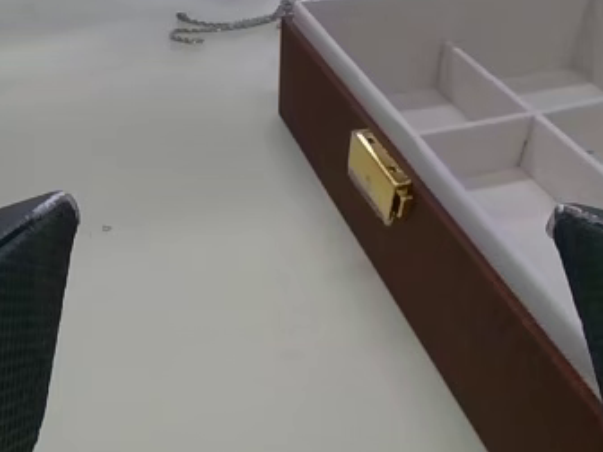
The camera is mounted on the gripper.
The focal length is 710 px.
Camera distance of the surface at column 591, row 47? 0.351m.
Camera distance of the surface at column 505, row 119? 0.278m.
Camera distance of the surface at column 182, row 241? 0.263m.
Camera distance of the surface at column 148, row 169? 0.298m.
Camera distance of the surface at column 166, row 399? 0.209m.
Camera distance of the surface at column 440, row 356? 0.218m.
